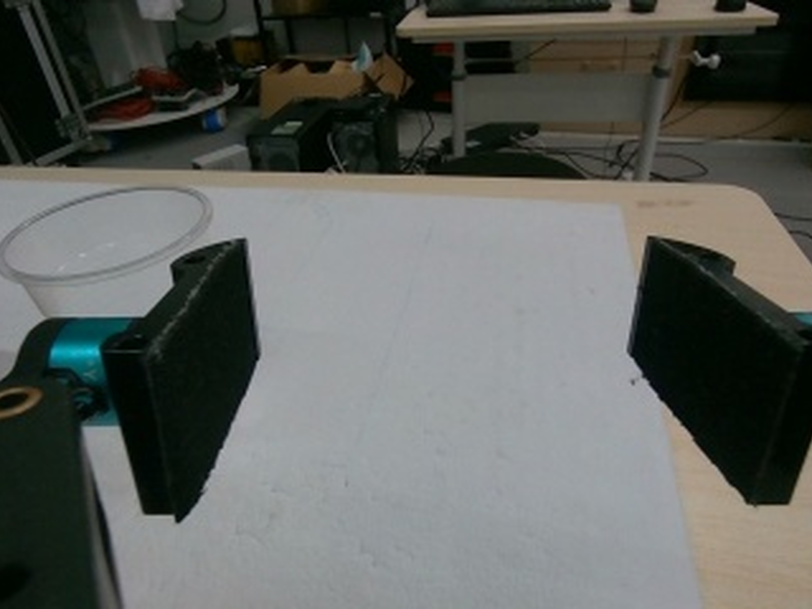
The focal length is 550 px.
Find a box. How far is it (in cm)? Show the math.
Location: (300, 77)
Endpoints: (262, 90), (400, 68)
Size in pixels = sqrt((400 - 262)**2 + (90 - 68)**2) = 140 px
Real size ~ 67.6 cm
Depth = focal length * real size / size in pixels = 550 * 67.6 / 140 = 265.6 cm
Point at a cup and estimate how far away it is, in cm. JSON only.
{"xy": [90, 252], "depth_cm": 21.4}
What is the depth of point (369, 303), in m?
0.308
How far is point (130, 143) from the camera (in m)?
2.687
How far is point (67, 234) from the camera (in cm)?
20.8
